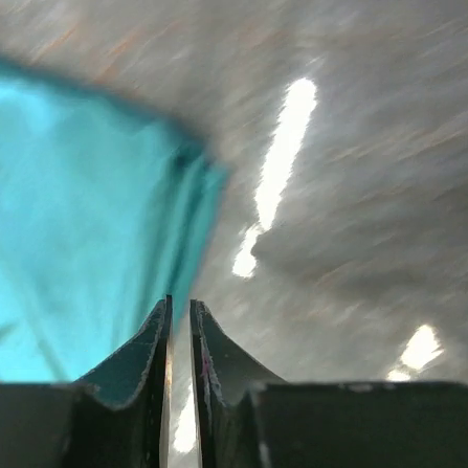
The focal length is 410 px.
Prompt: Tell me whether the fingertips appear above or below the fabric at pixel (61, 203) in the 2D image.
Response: below

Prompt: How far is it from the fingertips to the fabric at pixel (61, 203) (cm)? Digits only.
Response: 11.1

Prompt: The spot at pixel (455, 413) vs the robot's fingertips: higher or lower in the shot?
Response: lower

